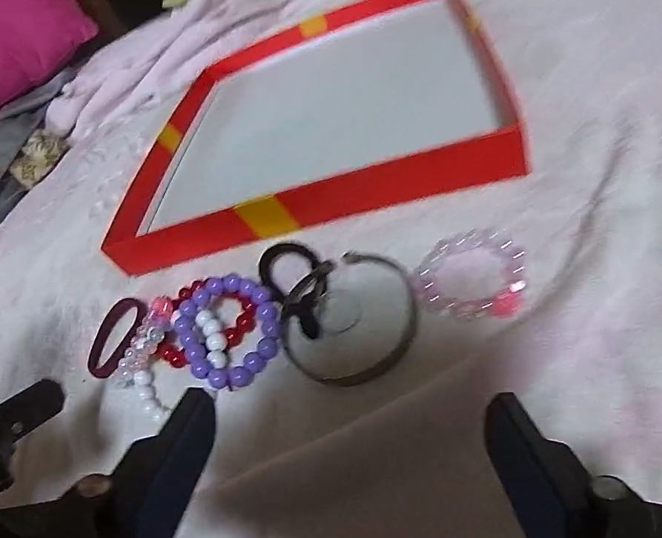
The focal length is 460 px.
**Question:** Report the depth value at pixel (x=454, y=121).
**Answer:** 9.8 in.

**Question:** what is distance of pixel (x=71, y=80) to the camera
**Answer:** 28.0 in.

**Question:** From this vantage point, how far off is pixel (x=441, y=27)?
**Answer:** 13.0 in.

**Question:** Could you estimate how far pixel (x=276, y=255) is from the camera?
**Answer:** 9.5 in.

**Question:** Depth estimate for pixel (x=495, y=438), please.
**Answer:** 3.9 in.

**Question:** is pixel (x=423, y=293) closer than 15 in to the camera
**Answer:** Yes.

